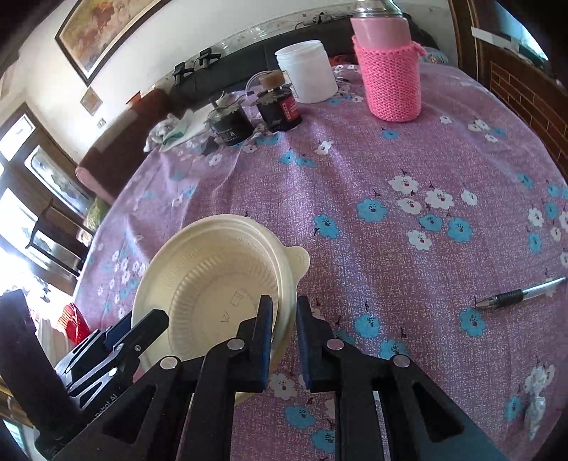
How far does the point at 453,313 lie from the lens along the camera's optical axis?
4.33 inches

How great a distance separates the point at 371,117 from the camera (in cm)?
24.4

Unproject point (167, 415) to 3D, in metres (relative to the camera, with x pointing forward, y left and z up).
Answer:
(0.045, 0.035, -0.052)

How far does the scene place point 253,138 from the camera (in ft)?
1.019

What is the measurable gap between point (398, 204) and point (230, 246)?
5.77 inches

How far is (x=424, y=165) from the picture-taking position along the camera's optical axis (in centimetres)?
17.6

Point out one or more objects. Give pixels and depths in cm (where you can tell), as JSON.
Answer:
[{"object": "pen", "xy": [518, 294]}, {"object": "white jar", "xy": [307, 73], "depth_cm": 26.6}, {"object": "pink knit-sleeved flask", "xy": [389, 67]}]

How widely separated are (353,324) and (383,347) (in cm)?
2.7

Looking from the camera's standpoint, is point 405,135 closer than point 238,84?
Yes

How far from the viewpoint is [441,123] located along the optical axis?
19.0 centimetres

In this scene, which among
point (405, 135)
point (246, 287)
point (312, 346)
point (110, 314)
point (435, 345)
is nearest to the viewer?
point (312, 346)

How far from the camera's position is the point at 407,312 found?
12.5 cm

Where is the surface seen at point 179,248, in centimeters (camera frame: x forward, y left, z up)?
(17.8, 8.9, -0.3)

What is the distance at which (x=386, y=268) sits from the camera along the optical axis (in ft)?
0.479

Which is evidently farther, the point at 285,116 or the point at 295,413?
the point at 285,116

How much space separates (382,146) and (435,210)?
9.9 cm

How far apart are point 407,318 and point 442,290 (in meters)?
0.034

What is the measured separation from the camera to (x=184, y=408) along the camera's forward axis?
0.057 m
